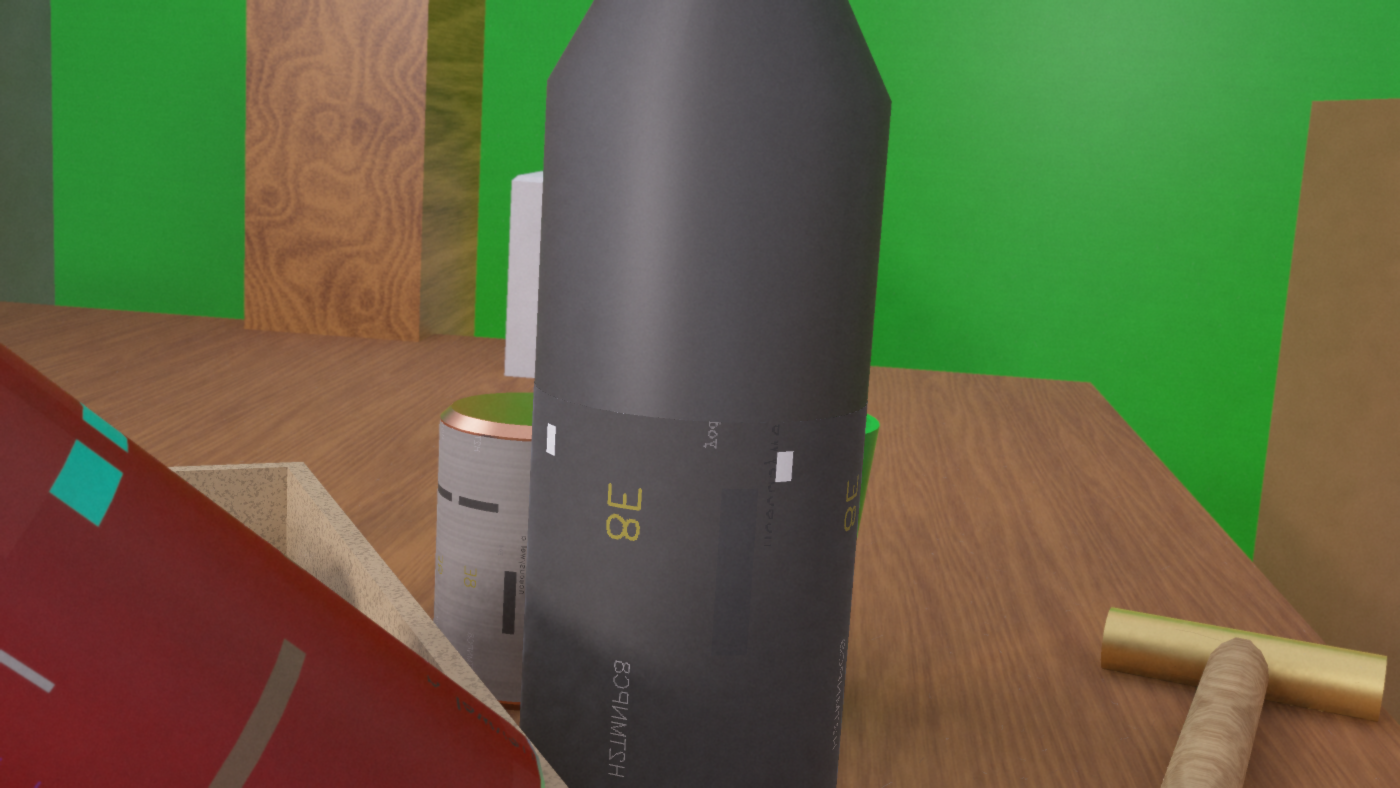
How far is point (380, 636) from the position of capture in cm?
23.4

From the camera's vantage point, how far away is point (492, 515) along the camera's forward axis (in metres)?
0.57

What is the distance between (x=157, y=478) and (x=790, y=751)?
22.2cm

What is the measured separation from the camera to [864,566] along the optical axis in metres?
0.81

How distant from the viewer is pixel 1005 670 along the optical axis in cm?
66.6

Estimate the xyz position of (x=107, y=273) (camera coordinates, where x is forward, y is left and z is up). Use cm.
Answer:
(312.5, 118.5, 24.1)

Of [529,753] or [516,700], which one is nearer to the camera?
[529,753]

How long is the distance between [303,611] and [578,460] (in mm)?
167

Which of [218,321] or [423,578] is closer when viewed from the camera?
[423,578]

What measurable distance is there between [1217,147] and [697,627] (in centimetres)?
218.7

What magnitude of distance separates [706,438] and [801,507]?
3.1 centimetres

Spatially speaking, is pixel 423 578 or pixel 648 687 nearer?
pixel 648 687

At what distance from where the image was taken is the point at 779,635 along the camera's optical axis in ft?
1.27

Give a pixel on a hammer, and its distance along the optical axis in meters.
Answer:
(1236,685), 0.592 meters

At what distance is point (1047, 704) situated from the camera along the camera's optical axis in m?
0.63

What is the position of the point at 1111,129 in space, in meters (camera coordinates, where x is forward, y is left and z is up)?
(2.423, -0.638, 0.410)

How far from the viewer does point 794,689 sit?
1.290 ft

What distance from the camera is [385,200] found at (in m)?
1.42
